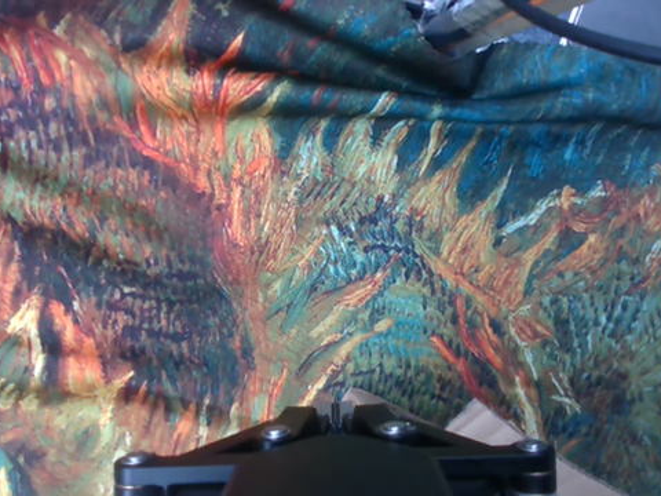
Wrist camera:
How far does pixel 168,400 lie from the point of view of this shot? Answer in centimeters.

Pixel 168,400 is at a depth of 45 centimeters.

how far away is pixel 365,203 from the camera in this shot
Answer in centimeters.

Pixel 365,203 lies at roughly 47 centimeters from the camera.

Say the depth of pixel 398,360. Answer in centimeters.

From where the picture was taken, pixel 398,360 is about 49 centimeters away.

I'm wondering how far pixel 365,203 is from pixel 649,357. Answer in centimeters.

The distance of pixel 649,357 from pixel 365,203 is about 29 centimeters.

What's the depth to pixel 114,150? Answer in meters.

In this image, the depth of pixel 114,150 is roughly 0.43 meters.

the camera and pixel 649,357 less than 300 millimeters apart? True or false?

false

